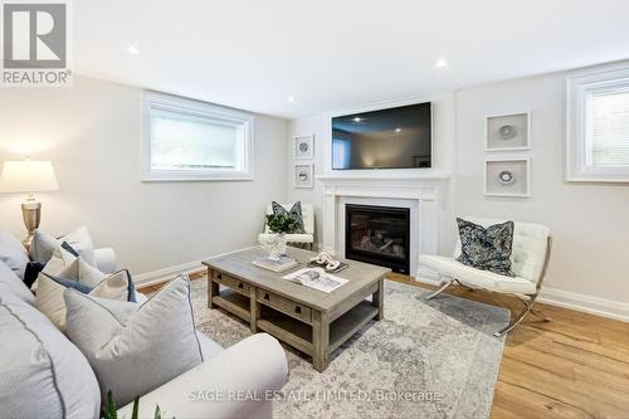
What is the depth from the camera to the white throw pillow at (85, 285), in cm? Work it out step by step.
Edges: (37, 307), (127, 269)
True span parallel to the image plane ≈ 38.3 cm
Span in the image = sqrt((127 - 37)^2 + (307 - 269)^2) = 98 px
Focal length ≈ 290 px
Depth = focal length * true span / span in the image = 290 * 38.3 / 98 = 113.3 cm
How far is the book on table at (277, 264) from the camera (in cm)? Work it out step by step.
Edges: (253, 265), (297, 263)
True span parallel to the image plane ≈ 38.5 cm
Span in the image = sqrt((297 - 253)^2 + (265 - 263)^2) = 44 px
Depth = focal length * true span / span in the image = 290 * 38.5 / 44 = 253.8 cm
